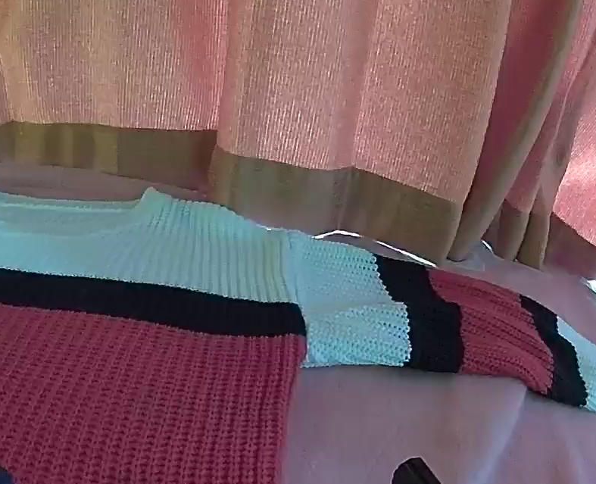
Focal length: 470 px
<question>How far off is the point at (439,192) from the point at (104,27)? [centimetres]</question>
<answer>Somewhere around 36.8 cm.</answer>
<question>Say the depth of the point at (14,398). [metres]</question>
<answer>The camera is 0.213 m from the point at (14,398).</answer>
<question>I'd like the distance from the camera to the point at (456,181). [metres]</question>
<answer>About 0.459 m from the camera.</answer>
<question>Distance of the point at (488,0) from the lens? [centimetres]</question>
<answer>Depth: 36.9 cm.</answer>
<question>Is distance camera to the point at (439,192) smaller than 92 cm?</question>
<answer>Yes.</answer>
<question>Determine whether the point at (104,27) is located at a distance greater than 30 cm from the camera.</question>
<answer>Yes.</answer>
